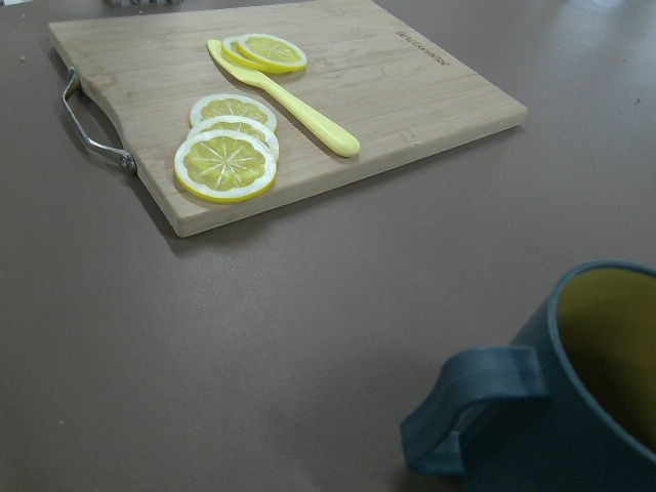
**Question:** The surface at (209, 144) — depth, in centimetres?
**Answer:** 28.9 centimetres

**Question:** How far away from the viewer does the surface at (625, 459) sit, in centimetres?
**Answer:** 13.2 centimetres

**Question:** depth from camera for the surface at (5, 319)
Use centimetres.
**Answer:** 21.7 centimetres

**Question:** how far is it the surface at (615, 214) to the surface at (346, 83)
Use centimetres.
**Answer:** 23.6 centimetres

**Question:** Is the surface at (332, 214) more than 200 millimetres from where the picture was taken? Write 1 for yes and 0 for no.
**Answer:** 1

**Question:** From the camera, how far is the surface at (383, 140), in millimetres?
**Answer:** 345 millimetres

